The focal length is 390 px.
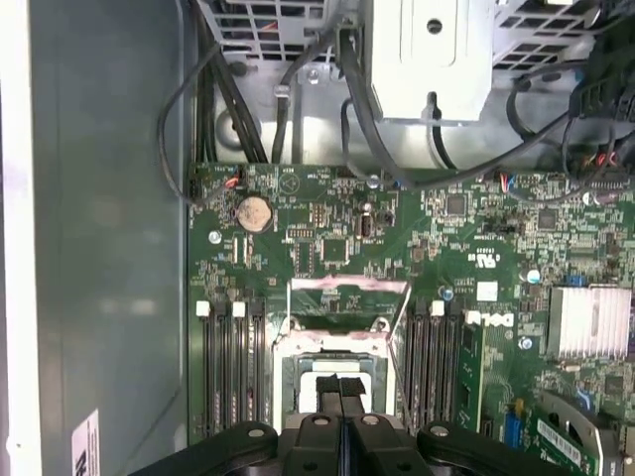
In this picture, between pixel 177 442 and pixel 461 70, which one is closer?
pixel 461 70

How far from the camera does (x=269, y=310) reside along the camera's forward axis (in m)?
0.24

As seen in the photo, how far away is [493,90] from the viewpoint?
10.03 inches

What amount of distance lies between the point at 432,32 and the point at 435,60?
1.2 centimetres

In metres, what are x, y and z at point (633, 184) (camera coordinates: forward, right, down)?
(0.244, 0.199, -0.036)

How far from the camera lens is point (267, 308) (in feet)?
0.80

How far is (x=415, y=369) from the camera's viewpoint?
247mm

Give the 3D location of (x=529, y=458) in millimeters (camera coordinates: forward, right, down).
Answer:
(92, 50, 51)

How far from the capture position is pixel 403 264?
0.801 ft

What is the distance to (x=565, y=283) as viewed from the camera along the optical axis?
247 millimetres

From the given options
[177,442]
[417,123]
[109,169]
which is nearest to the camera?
[109,169]

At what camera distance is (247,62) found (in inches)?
9.52

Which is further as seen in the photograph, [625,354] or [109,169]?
[625,354]

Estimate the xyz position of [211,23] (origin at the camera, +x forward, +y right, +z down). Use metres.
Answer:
(0.192, -0.052, -0.108)

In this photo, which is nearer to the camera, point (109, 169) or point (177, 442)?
point (109, 169)

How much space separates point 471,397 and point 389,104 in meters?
0.17

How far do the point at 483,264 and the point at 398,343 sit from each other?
7.3 cm

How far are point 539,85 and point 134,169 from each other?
0.822 feet

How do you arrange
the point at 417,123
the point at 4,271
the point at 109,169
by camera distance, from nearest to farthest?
1. the point at 4,271
2. the point at 109,169
3. the point at 417,123

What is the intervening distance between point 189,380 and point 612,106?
0.876 feet

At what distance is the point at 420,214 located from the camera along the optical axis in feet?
0.80

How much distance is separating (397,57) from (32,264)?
0.461ft

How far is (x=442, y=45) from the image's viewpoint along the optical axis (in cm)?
15.4
